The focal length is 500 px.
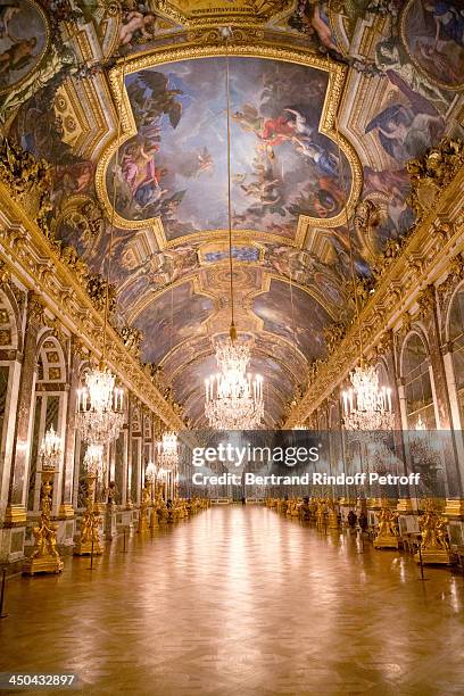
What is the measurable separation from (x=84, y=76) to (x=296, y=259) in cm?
905

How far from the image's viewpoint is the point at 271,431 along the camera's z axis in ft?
145

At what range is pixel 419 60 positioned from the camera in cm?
815

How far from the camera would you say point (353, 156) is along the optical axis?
1094cm

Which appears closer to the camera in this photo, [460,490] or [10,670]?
[10,670]

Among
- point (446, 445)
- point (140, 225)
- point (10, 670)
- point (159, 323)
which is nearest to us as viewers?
point (10, 670)

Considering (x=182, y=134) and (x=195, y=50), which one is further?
(x=182, y=134)

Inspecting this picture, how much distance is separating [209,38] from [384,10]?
2950 millimetres

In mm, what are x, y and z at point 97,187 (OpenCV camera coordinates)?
(-3066, -3661, 11461)

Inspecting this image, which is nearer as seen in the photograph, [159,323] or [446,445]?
[446,445]

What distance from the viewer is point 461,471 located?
866 cm

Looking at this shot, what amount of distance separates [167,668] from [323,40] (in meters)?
9.35

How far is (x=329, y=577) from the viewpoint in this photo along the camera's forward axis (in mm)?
7484

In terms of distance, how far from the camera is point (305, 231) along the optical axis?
47.8 ft

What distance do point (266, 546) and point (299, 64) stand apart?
1016 centimetres

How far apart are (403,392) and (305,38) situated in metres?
7.79

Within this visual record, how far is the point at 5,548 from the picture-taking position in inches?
320

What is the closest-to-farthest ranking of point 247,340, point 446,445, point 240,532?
point 446,445
point 240,532
point 247,340

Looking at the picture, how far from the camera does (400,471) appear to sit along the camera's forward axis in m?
12.1

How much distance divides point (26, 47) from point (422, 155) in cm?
699

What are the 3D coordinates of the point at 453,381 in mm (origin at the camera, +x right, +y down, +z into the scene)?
(4034, 612, 9188)

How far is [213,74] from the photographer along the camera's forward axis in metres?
9.57

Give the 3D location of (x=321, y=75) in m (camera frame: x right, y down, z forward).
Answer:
(1.67, -5.09, 9.41)
